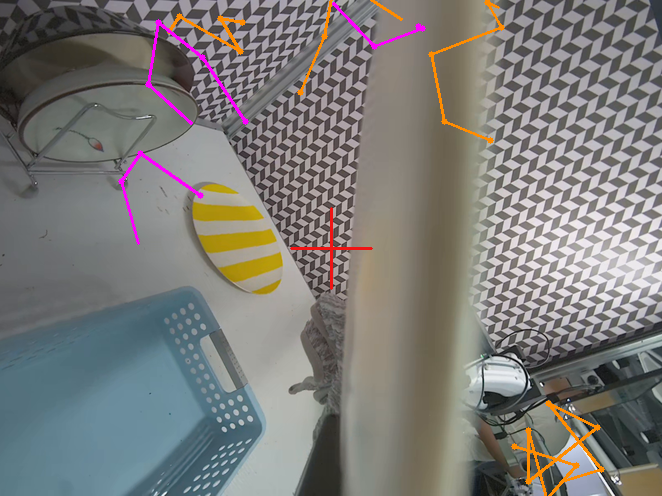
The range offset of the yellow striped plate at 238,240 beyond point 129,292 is 10.1 inches.
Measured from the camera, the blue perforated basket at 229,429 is 14.8 inches away.
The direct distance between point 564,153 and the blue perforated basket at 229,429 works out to 33.1 inches.
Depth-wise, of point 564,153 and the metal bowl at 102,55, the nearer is the metal bowl at 102,55.
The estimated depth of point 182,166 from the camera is 23.6 inches.
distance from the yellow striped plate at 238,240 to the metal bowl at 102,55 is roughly 15.8 inches
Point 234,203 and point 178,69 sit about 15.1 inches from each other.
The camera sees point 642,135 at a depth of 23.9 inches.
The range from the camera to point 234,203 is 27.2 inches.
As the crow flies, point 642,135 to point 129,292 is 39.6 inches.
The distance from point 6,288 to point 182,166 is 14.9 inches.
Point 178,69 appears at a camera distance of 12.8 inches.
